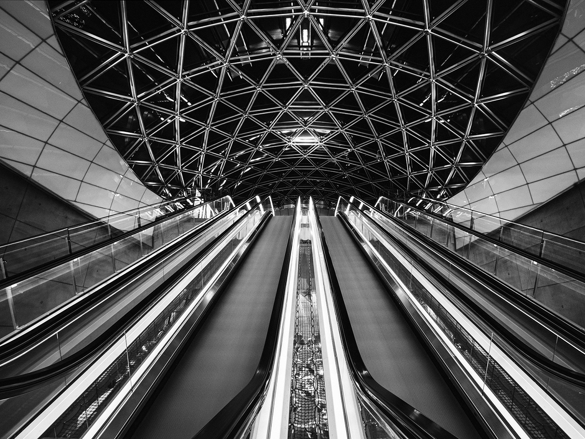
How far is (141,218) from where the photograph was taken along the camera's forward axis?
14.9 meters

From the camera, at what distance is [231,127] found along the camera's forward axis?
28.5 meters

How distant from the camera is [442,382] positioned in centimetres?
455

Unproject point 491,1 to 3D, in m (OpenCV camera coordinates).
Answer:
(9.67, -10.60, 13.08)

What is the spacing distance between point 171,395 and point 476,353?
16.0 ft

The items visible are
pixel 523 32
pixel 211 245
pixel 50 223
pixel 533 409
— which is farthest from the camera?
pixel 50 223

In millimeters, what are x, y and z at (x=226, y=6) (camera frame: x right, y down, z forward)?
(-3671, -12059, 15982)

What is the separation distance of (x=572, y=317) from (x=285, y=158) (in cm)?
3406

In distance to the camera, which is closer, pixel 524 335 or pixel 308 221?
pixel 524 335

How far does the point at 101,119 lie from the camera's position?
19.8m

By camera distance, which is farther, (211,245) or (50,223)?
(50,223)

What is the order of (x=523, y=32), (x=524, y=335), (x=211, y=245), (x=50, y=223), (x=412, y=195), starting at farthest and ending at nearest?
1. (x=412, y=195)
2. (x=50, y=223)
3. (x=523, y=32)
4. (x=211, y=245)
5. (x=524, y=335)

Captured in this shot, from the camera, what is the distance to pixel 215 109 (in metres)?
25.1

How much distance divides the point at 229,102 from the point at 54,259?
721 inches

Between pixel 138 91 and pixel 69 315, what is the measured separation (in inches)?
767

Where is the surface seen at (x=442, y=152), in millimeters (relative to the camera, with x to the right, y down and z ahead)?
(13888, -6198, 25030)

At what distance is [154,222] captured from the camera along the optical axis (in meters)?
12.8

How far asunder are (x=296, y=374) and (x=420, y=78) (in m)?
21.4

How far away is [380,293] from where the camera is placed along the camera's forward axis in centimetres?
795

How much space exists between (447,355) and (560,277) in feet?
13.9

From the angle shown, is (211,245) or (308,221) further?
(308,221)

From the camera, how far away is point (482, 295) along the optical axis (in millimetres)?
6379

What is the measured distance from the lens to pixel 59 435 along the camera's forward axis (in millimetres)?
3130
